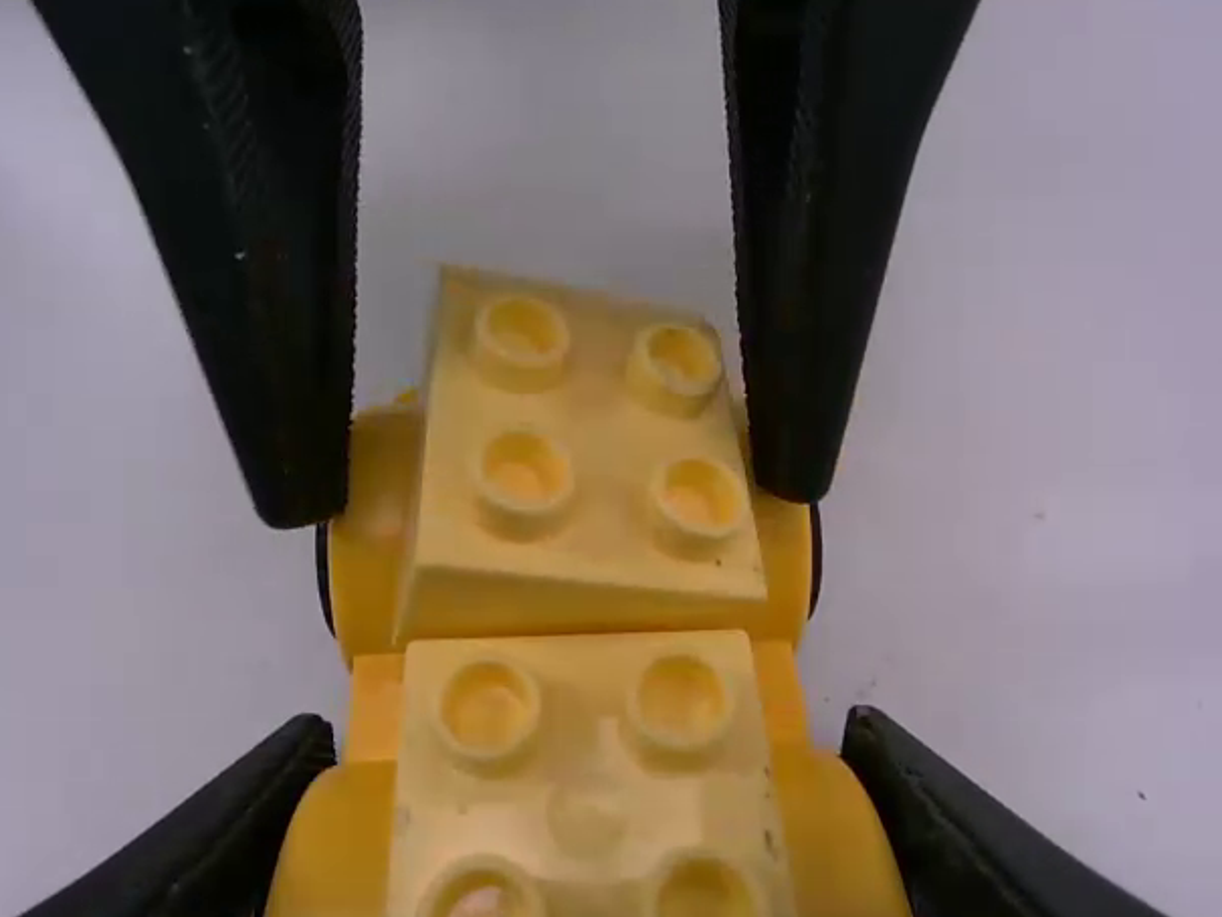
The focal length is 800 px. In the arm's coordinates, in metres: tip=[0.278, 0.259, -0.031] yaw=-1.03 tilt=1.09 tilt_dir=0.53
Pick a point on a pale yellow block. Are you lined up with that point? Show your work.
Pale yellow block: at (586, 796)
Spot straight below the gripper: (583, 758)
Error right in the image ~ 0.000 m
Error up in the image ~ -0.012 m
Image right, in the arm's axes = (cos(yaw), sin(yaw)) = (cos(-1.03), sin(-1.03)) = (0.515, -0.857)
Image up, in the arm's axes = (-sin(yaw), cos(yaw)) = (0.857, 0.515)
Move = error right * image right + error up * image up = 0.000 * (0.515, -0.857) + (-0.012) * (0.857, 0.515) = (-0.010, -0.006) m
Target = tip + move = (0.278, 0.259) + (-0.010, -0.006) = (0.268, 0.253) m
Length of the move = sqrt((-0.010)**2 + (-0.006)**2) = 0.012 m
Lined up (within 0.02 m)? 0.012 < 0.02, so yes
